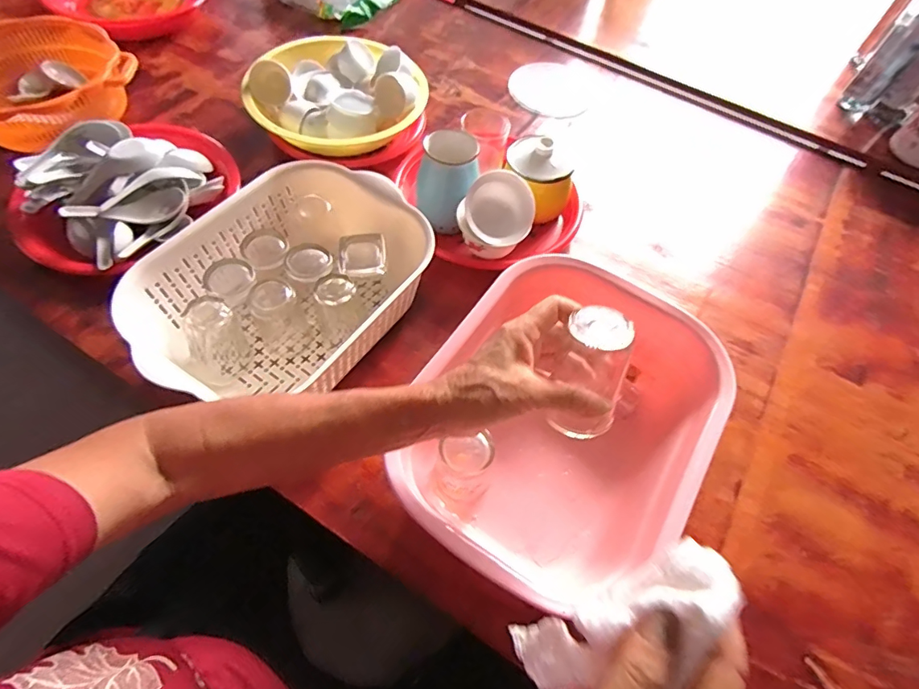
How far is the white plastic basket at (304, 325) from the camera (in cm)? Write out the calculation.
Opposite edges: (143, 377), (402, 193)
Real size ≈ 34.5 cm
Size in the image = √((402 - 143)² + (377 - 193)²) = 318 px
Focal length ≈ 490 px
Depth = focal length · real size / size in the image = 490 · 34.5 / 318 = 53.2 cm
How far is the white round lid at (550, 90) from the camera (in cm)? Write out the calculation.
Opposite edges: (507, 84), (593, 95)
Real size ≈ 15.2 cm
Size in the image = √((593 - 507)² + (95 - 84)²) = 87 px
Depth = focal length · real size / size in the image = 490 · 15.2 / 87 = 85.6 cm
